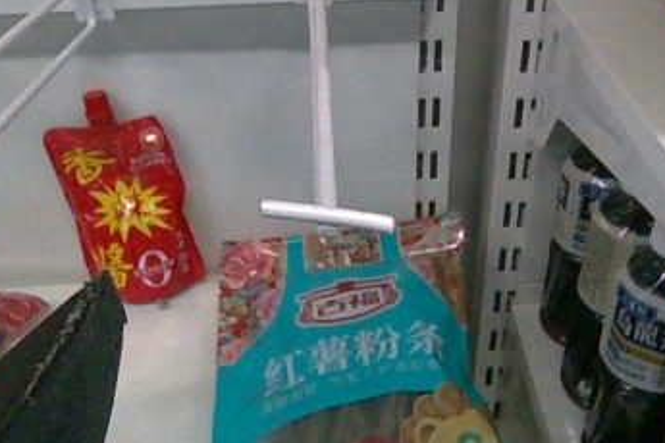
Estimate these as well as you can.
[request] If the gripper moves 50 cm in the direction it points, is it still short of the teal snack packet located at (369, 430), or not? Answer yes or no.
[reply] No
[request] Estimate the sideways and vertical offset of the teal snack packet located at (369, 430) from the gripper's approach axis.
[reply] Left: 0.5 cm and down: 31.0 cm
